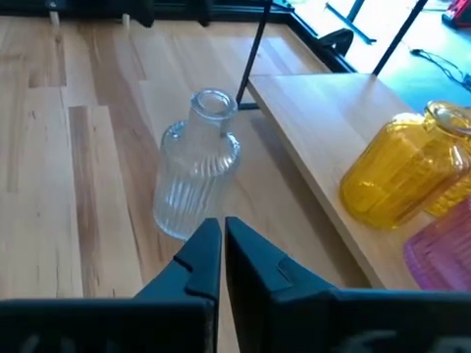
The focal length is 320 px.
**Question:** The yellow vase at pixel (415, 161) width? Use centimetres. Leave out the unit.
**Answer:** 6

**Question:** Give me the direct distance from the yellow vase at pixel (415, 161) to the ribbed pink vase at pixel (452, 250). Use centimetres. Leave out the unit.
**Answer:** 6

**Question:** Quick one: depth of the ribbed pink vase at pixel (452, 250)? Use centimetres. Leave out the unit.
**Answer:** 21

